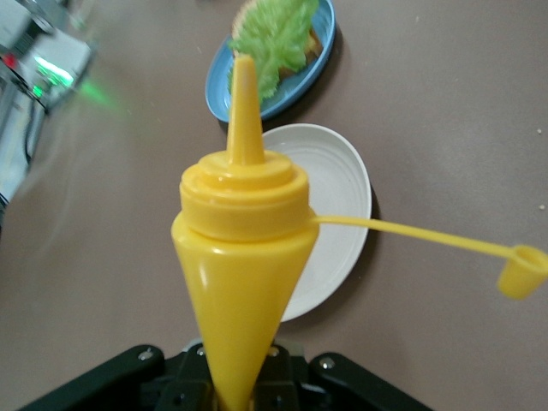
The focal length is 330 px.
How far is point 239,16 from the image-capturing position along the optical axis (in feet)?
1.468

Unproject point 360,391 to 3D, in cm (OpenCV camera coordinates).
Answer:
(2.5, 5.3, 9.5)

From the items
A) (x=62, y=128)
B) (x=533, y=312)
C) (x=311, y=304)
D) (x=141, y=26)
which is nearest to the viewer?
(x=533, y=312)

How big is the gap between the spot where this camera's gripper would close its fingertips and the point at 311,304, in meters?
0.111

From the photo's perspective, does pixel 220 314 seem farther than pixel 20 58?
No

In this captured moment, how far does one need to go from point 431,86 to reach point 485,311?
19.6cm

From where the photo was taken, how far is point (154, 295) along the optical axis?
1.352ft

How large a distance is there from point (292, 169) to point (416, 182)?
0.699 ft

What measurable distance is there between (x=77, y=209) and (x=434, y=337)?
2.082ft

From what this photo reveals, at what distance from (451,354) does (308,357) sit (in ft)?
0.358

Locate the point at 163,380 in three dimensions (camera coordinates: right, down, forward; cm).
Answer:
(-3.5, 5.5, 10.4)

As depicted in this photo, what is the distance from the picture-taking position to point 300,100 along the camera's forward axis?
38.9cm

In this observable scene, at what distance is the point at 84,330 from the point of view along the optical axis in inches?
18.57

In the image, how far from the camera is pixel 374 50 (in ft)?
1.153

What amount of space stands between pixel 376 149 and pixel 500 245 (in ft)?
0.425

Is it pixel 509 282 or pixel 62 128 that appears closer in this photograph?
pixel 509 282

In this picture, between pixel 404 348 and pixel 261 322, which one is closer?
pixel 261 322

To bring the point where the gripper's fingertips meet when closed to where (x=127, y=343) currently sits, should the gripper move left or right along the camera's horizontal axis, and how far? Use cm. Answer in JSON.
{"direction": "left", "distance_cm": 17.5}

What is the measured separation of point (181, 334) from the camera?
36.4 centimetres

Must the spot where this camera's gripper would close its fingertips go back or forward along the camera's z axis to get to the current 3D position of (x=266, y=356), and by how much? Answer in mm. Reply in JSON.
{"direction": "back", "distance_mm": 50}

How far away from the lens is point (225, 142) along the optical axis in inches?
17.38

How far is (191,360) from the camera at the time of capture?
0.376ft

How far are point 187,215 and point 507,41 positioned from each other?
316mm

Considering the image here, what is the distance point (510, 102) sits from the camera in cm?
25.4

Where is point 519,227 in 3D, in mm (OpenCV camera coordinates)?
(165, 14, 223)

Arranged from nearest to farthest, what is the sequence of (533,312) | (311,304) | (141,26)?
1. (533,312)
2. (311,304)
3. (141,26)

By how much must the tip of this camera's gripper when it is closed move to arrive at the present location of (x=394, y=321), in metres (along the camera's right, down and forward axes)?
(0.099, 0.026, 0.083)
